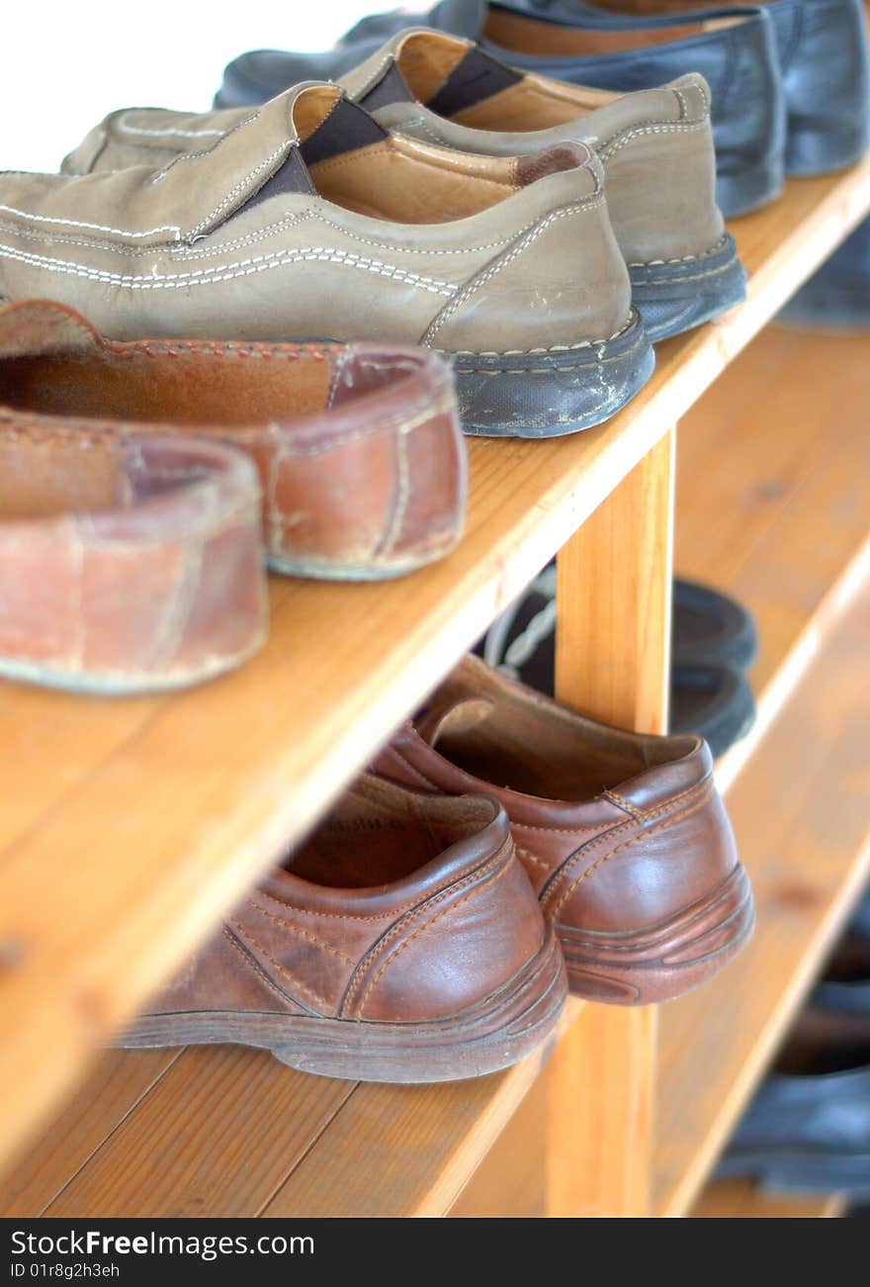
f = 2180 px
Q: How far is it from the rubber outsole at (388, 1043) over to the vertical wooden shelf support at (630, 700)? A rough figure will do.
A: About 19 centimetres, straight-line.
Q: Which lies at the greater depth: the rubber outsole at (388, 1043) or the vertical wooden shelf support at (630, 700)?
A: I'd go with the vertical wooden shelf support.
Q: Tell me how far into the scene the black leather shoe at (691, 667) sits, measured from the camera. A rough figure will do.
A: I'd say 112 centimetres.
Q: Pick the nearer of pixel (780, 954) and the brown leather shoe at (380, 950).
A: The brown leather shoe at (380, 950), I think.
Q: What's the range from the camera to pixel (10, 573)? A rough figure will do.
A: I'd say 59 centimetres.
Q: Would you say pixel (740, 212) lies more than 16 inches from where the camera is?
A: Yes
